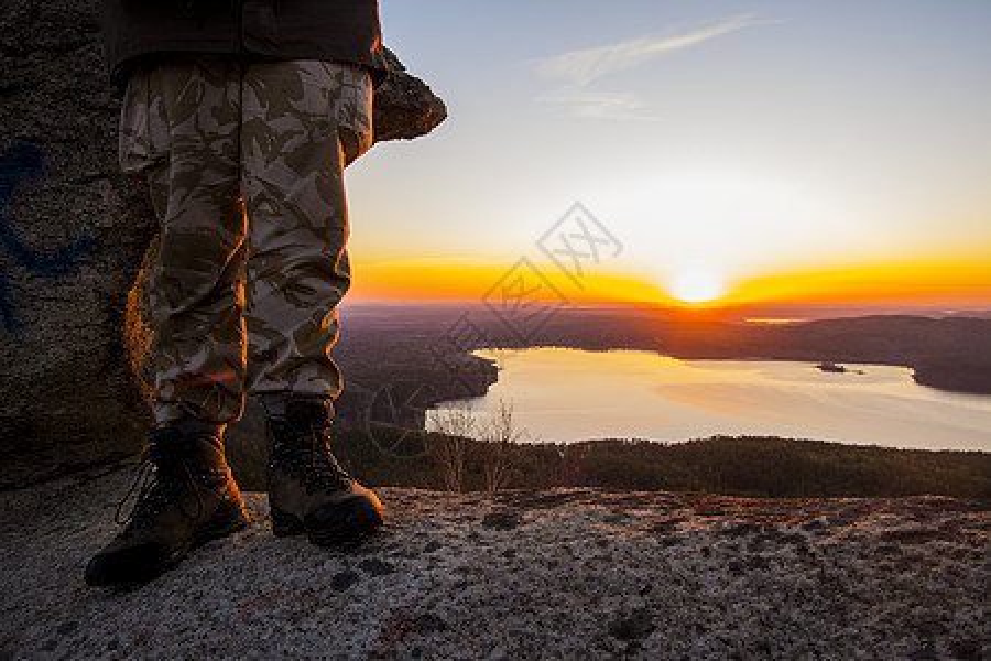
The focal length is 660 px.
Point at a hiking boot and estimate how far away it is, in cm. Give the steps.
Location: (170, 510)
Edge pixels: (111, 584), (221, 441)
Size in the image = √((221 - 111)² + (584 - 441)²) = 180 px
Physical size ≈ 28.6 cm
Depth = focal length · physical size / size in the image = 660 · 28.6 / 180 = 104.9 cm
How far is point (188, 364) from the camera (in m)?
1.076
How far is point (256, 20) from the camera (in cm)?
98.9
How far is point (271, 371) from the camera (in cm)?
98.8
